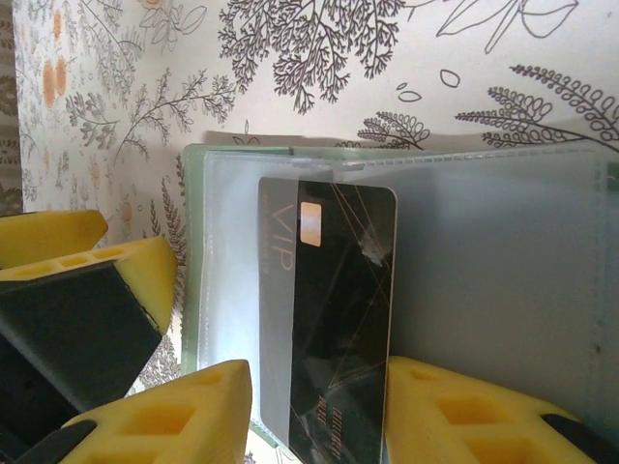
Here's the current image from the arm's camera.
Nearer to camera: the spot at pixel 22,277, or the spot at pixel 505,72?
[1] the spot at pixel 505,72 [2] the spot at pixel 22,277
1

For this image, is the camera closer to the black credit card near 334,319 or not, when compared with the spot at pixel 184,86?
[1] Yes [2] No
1

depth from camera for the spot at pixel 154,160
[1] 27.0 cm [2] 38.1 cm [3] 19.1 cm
3

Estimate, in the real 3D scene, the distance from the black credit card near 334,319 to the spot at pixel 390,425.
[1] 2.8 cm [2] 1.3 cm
1

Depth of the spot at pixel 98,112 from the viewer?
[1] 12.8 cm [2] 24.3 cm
2

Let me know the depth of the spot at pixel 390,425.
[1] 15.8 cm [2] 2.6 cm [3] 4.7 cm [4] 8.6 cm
4

